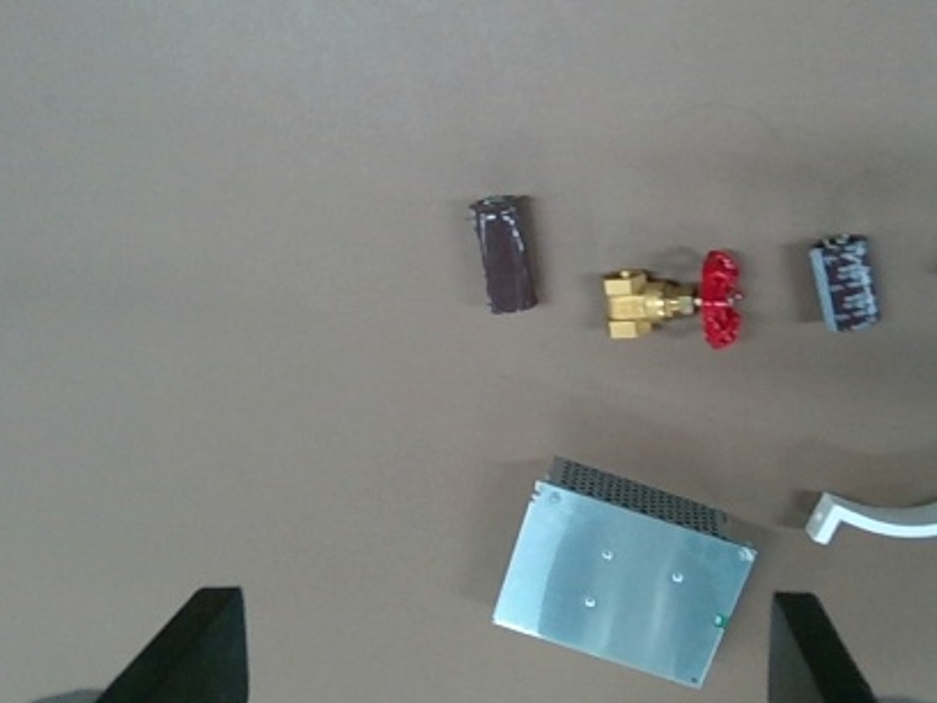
Would a 1 cm slot accommodate the small dark electrolytic capacitor at (843, 279) widthwise?
No
How long is the small dark electrolytic capacitor at (843, 279), measured along its longest visible side? Reply in plain English.
The length of the small dark electrolytic capacitor at (843, 279) is about 5.1 cm.
What's the camera depth reading for the small dark electrolytic capacitor at (843, 279)? Reply in plain English.
Looking through the camera, the small dark electrolytic capacitor at (843, 279) is about 46.7 cm away.
